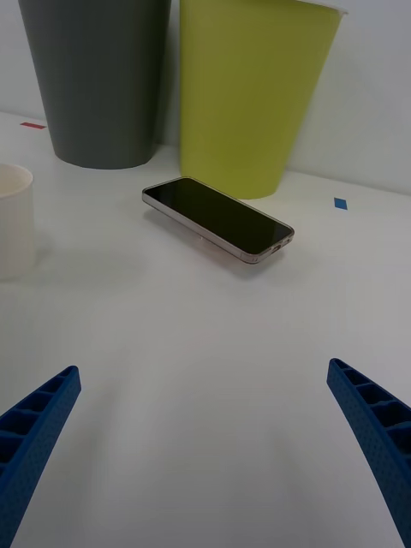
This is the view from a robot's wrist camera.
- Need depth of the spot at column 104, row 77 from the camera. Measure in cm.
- 41.8 cm
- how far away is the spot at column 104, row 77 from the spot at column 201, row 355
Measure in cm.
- 37.0 cm
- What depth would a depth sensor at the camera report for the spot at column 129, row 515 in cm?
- 17.0 cm
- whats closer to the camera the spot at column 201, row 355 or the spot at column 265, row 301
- The spot at column 201, row 355
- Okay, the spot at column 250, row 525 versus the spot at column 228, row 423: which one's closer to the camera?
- The spot at column 250, row 525
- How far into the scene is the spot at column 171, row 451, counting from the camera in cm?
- 19.8 cm
